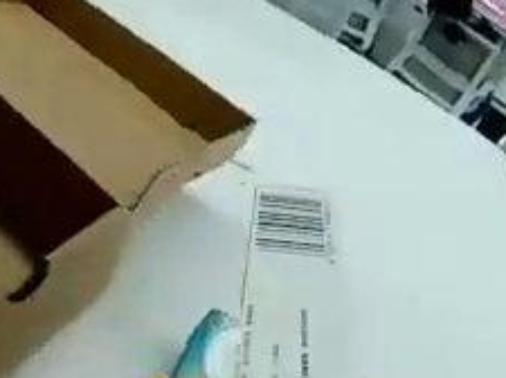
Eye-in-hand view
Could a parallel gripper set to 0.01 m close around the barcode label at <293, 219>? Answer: no
